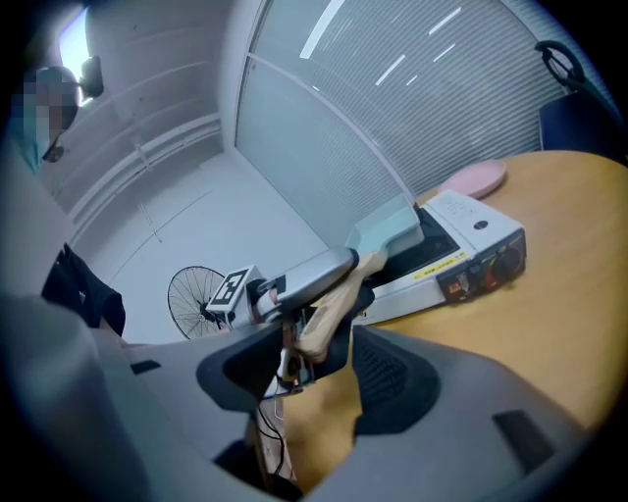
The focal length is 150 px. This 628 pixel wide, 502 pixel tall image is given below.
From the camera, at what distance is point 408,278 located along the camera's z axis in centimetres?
19.4

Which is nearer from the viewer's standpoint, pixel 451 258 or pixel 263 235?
pixel 451 258

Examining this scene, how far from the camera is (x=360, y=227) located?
0.399 m

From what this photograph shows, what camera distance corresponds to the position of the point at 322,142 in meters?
0.893

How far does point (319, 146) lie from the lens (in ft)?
3.039

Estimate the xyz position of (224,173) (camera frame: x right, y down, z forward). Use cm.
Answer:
(-112.1, -96.8, 154.8)

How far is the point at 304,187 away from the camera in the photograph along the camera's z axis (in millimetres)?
1304

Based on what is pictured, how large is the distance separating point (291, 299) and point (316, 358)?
0.050 meters

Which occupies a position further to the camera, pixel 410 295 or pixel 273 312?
pixel 410 295

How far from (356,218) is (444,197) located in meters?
0.927

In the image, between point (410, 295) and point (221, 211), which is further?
point (221, 211)

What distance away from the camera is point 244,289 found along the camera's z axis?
145 mm

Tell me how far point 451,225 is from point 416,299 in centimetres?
13.7

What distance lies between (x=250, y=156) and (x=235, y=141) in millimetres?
304

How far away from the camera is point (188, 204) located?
134.8cm

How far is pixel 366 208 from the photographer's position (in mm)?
1065

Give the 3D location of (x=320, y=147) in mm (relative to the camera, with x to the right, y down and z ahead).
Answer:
(39, -736, 929)
